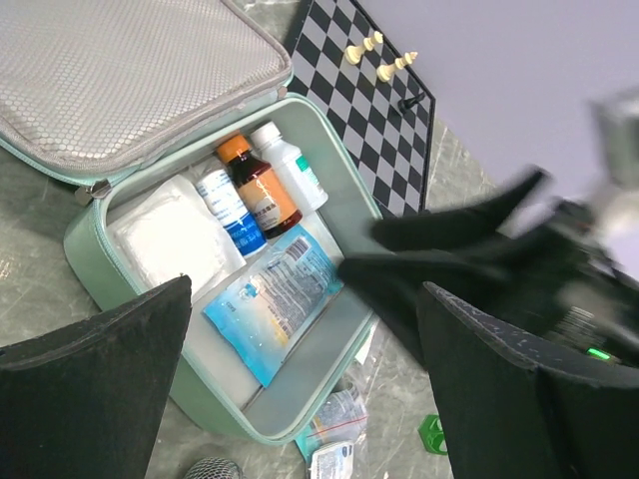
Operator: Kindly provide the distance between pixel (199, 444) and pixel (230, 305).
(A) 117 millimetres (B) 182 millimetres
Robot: (A)
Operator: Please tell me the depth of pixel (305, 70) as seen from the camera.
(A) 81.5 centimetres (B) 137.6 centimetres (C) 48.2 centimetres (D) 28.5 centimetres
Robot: (C)
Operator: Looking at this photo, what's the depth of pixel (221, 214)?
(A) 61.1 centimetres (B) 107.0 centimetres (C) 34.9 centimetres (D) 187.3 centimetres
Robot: (C)
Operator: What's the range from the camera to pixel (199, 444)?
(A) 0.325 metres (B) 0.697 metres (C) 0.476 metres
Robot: (A)
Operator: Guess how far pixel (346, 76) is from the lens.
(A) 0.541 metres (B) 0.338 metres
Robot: (A)
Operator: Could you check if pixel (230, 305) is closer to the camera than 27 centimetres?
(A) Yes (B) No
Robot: (B)
